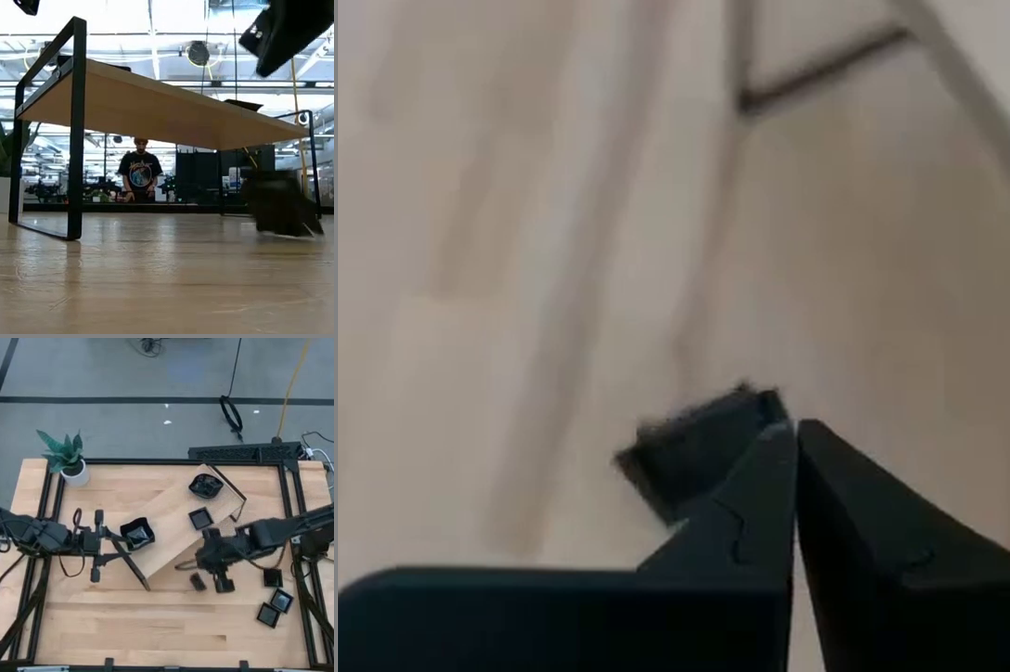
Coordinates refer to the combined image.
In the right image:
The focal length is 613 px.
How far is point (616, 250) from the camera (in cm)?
27.6
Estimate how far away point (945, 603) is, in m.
0.048
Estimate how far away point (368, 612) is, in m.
0.036
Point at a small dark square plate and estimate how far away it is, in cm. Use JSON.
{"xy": [700, 441], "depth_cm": 25.2}
